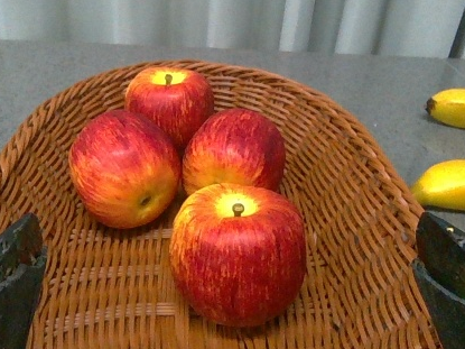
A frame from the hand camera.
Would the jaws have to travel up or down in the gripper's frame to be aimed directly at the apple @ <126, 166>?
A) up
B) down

B

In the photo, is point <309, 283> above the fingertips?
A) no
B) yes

A

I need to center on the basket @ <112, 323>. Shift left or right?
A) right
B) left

B

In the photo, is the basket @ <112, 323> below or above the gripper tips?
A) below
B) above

A

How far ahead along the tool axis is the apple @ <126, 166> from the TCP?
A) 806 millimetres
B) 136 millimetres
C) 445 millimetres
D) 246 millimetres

B

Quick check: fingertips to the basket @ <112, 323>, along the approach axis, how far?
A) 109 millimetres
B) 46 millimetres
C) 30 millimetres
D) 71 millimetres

D

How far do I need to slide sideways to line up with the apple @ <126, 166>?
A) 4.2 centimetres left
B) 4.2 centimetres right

A

